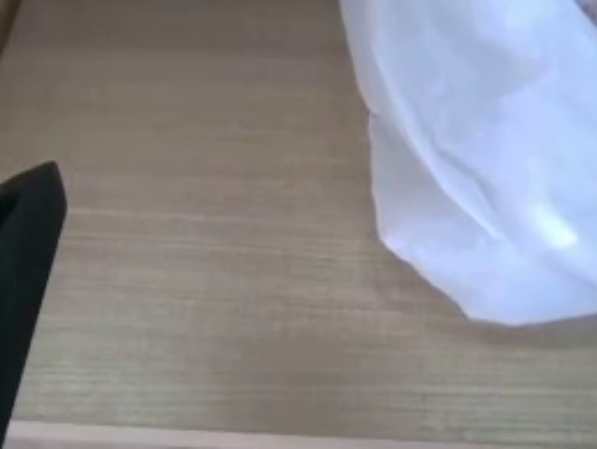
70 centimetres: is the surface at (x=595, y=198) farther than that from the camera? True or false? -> false
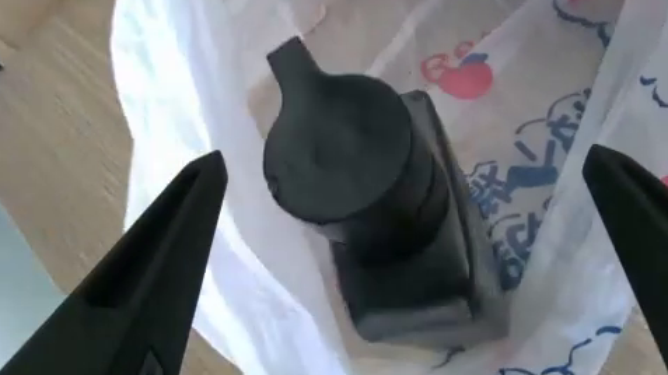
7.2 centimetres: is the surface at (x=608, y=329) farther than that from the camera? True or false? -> true
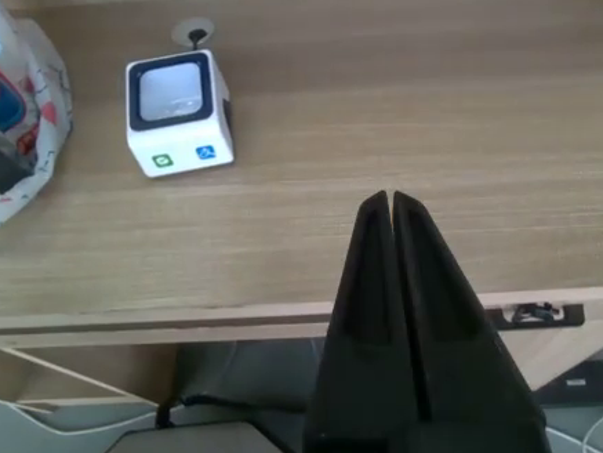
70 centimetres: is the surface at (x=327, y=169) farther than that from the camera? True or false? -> false
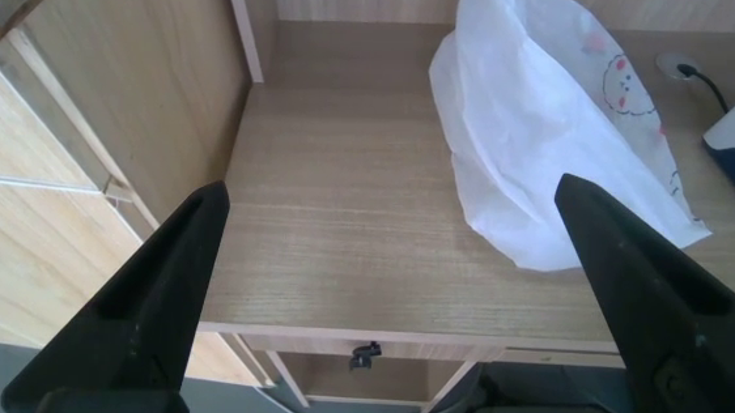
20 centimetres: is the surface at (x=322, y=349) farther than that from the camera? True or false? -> true
